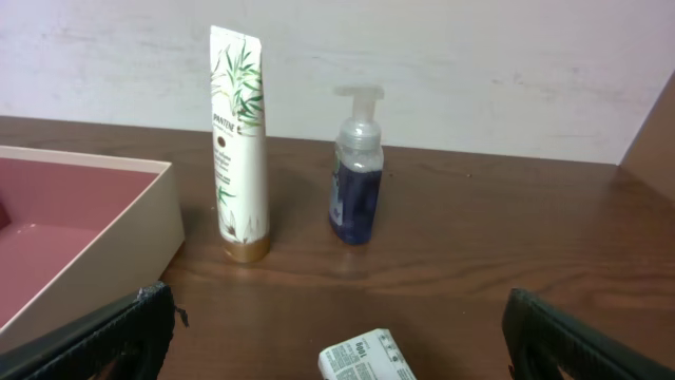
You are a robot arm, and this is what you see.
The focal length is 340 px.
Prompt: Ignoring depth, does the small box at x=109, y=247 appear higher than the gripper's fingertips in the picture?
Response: yes

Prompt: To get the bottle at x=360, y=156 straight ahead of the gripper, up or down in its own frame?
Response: down

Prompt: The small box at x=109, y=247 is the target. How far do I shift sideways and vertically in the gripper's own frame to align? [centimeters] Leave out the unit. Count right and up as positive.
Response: -15.5, -6.3

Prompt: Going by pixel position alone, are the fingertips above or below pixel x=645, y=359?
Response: above

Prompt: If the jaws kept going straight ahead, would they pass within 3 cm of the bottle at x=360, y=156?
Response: no

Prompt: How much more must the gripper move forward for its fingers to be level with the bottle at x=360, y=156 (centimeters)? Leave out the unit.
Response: 25.1

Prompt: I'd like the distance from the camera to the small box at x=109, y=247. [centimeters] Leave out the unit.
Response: 23.3

